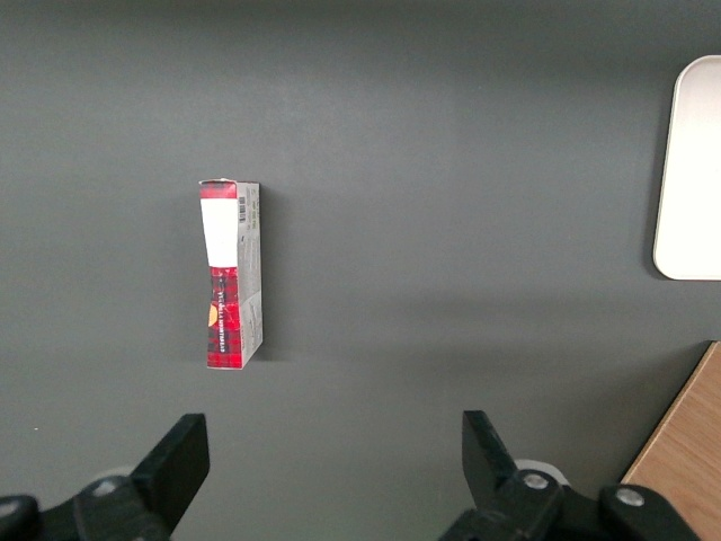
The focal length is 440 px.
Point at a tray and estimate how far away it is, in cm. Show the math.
Location: (690, 169)
Edges: (686, 67), (686, 280)
Apparent span = 280 - 67 = 213 px
True span ≈ 25.3 cm
Distance = focal length · true span / apparent span = 440 · 25.3 / 213 = 52.3 cm
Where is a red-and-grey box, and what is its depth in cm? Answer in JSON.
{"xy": [231, 275], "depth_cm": 45.7}
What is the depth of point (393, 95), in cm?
51.3
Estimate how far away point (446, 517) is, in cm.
64.0
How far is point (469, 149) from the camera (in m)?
0.525
